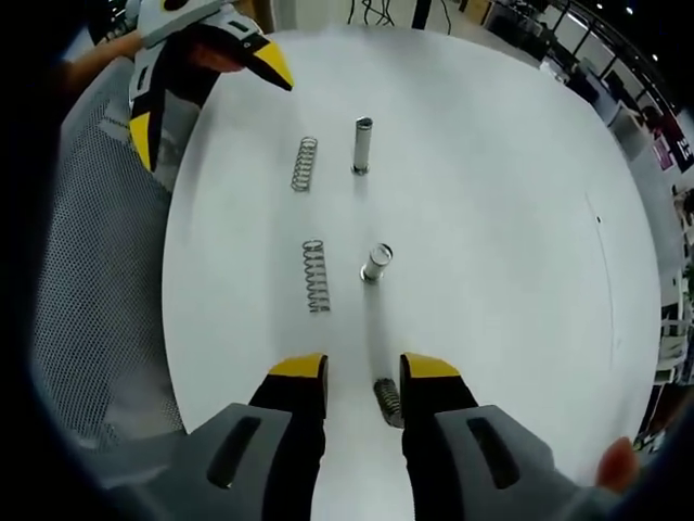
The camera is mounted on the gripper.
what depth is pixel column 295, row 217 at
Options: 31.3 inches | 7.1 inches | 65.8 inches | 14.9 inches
7.1 inches
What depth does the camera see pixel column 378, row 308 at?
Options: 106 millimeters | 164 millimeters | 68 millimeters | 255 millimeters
164 millimeters
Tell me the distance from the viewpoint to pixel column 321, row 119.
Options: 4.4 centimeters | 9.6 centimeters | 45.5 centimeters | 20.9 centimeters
20.9 centimeters
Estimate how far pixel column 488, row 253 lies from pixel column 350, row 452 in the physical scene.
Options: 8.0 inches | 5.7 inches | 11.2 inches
8.0 inches
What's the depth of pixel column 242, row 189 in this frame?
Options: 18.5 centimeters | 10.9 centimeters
18.5 centimeters
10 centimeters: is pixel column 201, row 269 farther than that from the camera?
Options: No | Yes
Yes
